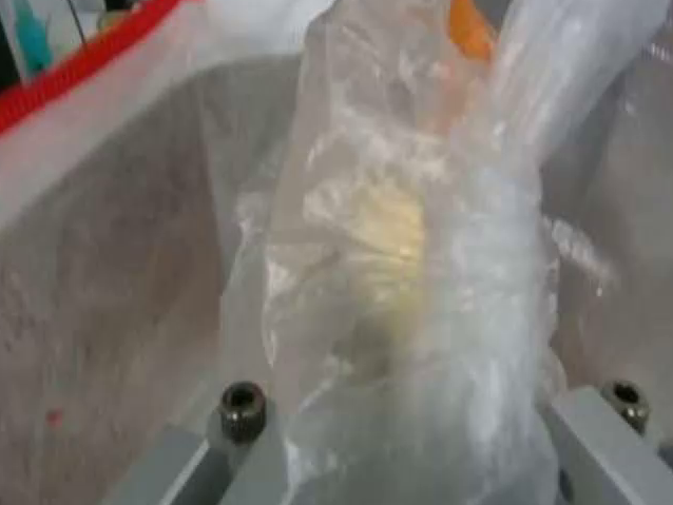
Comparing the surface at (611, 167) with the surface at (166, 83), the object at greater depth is the surface at (611, 167).
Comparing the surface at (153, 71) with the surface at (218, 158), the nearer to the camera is the surface at (153, 71).
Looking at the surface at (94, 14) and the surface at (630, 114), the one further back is the surface at (94, 14).
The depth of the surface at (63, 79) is 15.3cm.
